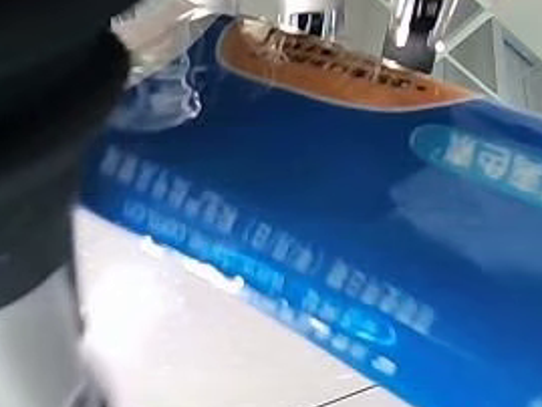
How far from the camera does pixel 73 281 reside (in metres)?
0.084

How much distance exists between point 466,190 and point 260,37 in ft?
0.176

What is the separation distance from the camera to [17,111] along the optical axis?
61 millimetres

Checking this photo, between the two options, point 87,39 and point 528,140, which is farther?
point 528,140

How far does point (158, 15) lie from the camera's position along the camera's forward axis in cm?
17.2

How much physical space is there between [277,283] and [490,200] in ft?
0.112

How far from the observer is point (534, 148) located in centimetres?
10.0

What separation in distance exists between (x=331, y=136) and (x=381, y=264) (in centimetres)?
2.6

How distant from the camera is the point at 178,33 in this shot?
13.0cm

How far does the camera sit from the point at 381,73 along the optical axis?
0.117 meters

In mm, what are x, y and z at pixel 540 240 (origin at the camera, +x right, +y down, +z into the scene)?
(37, 5, 89)

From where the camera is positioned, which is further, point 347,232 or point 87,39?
point 347,232

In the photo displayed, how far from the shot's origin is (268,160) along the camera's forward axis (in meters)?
0.105

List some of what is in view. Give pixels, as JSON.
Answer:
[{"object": "blue tube", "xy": [530, 329]}]

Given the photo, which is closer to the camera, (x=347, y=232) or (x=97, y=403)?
(x=347, y=232)

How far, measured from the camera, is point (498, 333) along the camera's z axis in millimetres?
84

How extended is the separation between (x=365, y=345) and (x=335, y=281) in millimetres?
11

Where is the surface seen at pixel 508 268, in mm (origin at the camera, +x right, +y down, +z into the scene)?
(33, 9, 87)
